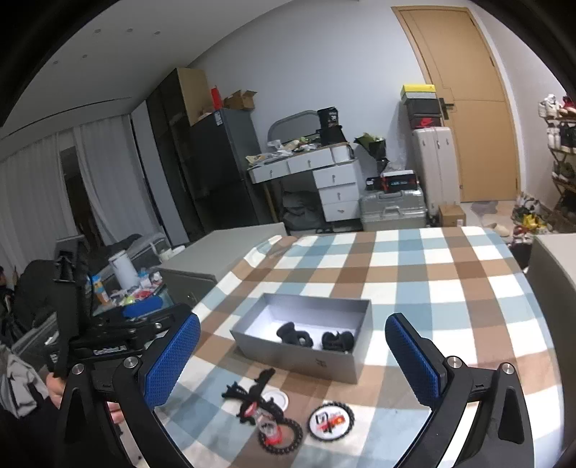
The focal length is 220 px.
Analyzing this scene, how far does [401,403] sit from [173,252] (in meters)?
1.088

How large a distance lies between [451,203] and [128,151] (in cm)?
409.0

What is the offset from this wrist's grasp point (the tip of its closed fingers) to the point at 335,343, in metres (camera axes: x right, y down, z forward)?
(0.049, 0.077, 0.119)

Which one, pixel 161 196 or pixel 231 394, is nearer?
pixel 231 394

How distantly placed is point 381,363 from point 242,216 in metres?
2.155

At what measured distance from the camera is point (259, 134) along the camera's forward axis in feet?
7.309

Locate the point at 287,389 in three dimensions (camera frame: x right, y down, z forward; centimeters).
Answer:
(-0.9, 18.4, 25.0)

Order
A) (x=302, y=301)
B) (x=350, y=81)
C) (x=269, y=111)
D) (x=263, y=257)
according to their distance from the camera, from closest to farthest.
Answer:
(x=302, y=301) → (x=263, y=257) → (x=350, y=81) → (x=269, y=111)

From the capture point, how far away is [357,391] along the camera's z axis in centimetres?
22.1

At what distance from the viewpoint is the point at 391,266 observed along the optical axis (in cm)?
44.3

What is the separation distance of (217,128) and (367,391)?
2.263 meters

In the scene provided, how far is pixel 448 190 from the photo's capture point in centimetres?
130.8

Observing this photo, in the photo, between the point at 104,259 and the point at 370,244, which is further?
the point at 104,259

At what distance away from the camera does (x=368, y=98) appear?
5.333 feet

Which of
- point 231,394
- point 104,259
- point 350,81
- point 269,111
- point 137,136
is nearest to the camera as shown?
point 231,394

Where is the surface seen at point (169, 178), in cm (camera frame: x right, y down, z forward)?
(-164.8, -94.0, 250.4)

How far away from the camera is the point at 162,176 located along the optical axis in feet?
8.270

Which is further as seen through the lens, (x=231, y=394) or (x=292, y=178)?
(x=292, y=178)

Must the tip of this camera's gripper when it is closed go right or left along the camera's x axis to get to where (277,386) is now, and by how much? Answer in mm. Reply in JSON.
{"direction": "left", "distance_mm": 24}

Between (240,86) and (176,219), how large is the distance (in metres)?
1.937

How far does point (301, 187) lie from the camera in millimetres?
2285

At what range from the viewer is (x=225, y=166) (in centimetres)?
201.9

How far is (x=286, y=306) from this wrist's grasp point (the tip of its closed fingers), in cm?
23.6

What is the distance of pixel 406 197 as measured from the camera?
4.274 ft

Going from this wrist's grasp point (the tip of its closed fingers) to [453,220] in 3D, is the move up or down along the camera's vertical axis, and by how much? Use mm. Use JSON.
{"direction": "up", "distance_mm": 228}

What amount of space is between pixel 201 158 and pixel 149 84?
4.676ft

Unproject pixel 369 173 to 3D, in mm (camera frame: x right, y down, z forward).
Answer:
(715, -714, 1917)
